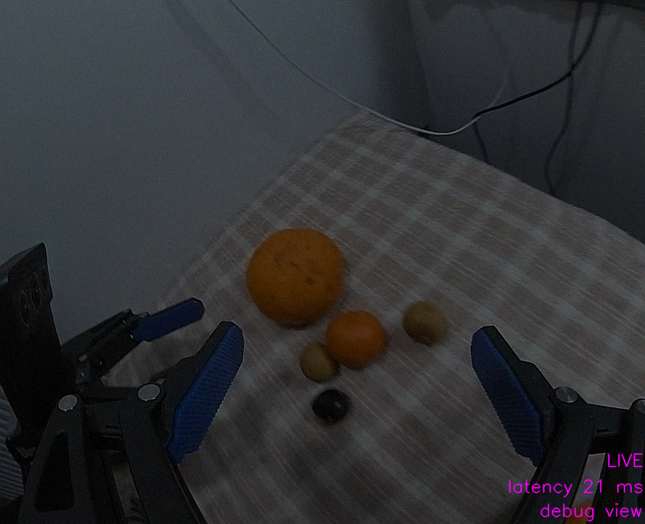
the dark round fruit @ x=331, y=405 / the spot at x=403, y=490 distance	7.5 centimetres
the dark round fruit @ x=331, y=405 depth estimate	19.1 centimetres
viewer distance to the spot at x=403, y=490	15.9 centimetres
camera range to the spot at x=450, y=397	17.9 centimetres
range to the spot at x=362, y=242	26.3 centimetres
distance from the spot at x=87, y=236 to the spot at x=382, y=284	28.2 centimetres
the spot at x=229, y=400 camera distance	23.6 centimetres
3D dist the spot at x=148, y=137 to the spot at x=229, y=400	24.0 centimetres
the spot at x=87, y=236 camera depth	25.0 centimetres
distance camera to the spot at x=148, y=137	24.6 centimetres
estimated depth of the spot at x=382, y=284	23.8 centimetres
